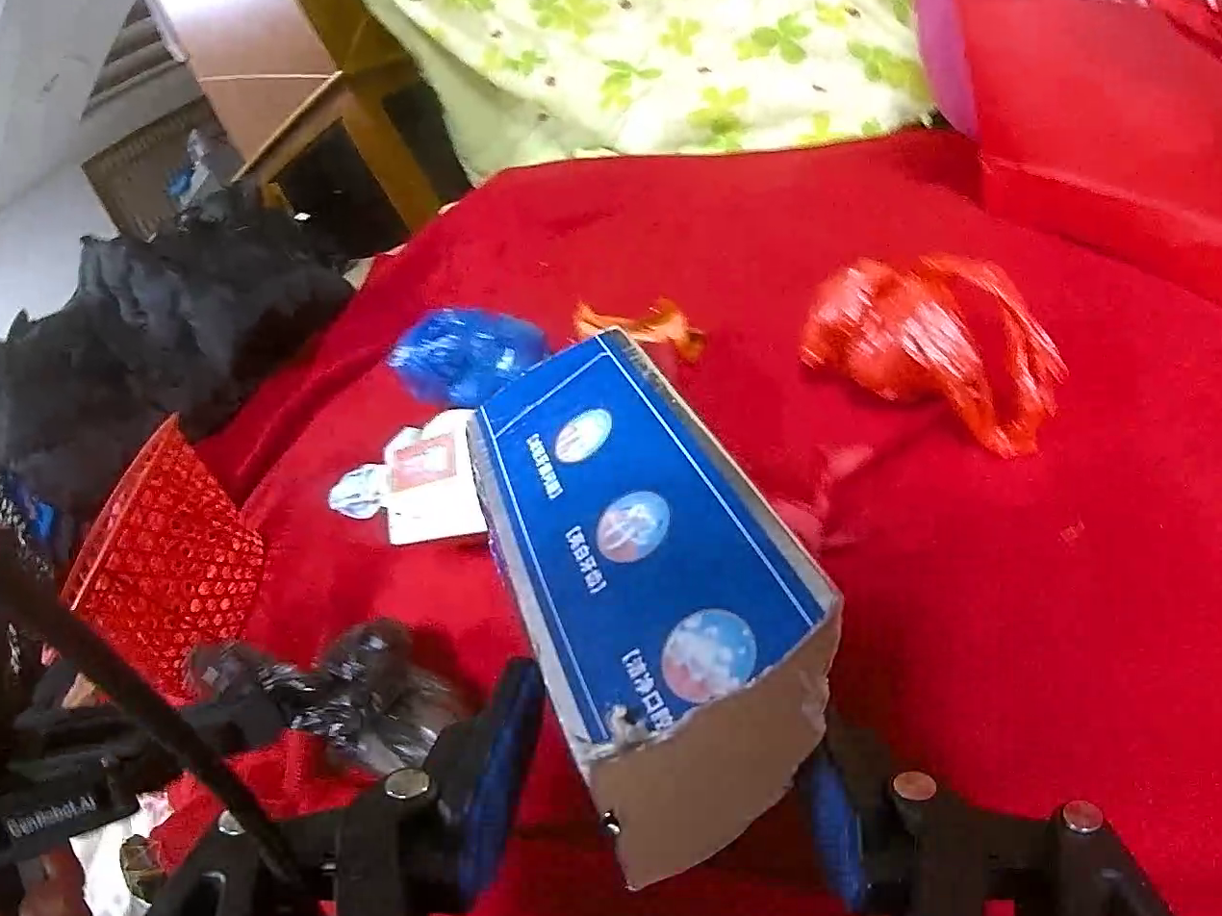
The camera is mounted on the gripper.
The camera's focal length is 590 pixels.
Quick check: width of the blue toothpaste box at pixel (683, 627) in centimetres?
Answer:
~4.2 cm
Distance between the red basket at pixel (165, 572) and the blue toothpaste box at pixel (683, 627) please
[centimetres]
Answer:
~40.7 cm
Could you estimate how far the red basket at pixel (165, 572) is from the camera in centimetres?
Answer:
~30.3 cm
